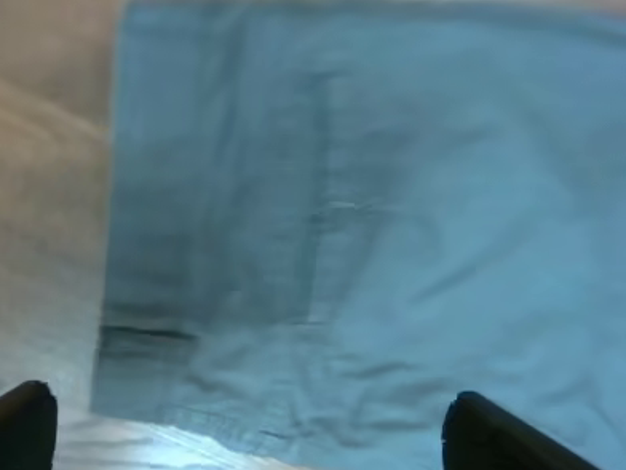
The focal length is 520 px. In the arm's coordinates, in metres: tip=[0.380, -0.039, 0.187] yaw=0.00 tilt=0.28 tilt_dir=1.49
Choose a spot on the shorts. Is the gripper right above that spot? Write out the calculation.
Shorts: at (476, 213)
Where the gripper would land: (243, 225)
Offset right in the picture ≈ 0.129 m
Offset up in the picture ≈ 0.009 m
Picture right, in the arm's axes = (cos(yaw), sin(yaw)) = (cos(0.00), sin(0.00)) = (1.000, 0.000)
Picture up, in the arm's axes = (-sin(yaw), cos(yaw)) = (0.000, 1.000)
Move = offset right * picture right + offset up * picture up = 0.129 * (1.000, 0.000) + 0.009 * (0.000, 1.000) = (0.129, 0.009) m
Target = tip + move = (0.380, -0.039) + (0.129, 0.009) = (0.509, -0.030) m
Distance to move = sqrt(0.129^2 + 0.009^2) = 0.129 m
Lined up (within 0.02 m)? 0.129 >= 0.02, so no
